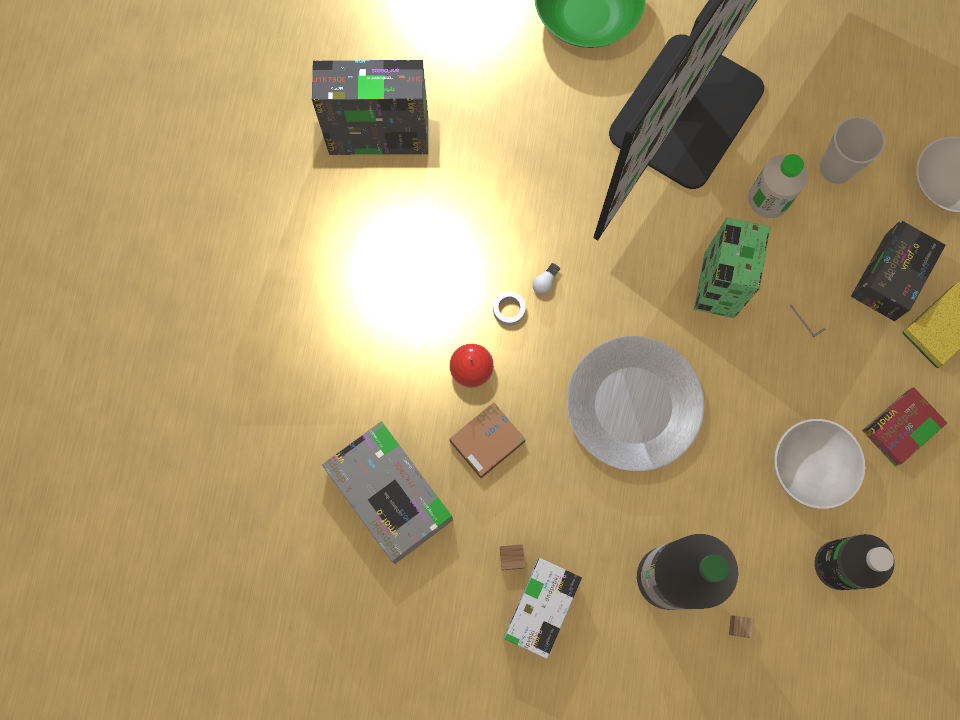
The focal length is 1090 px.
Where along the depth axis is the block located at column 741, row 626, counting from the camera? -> 148 cm
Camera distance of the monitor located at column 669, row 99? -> 134 cm
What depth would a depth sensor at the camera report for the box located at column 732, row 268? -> 147 cm
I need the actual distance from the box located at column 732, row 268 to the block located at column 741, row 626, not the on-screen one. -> 49 cm
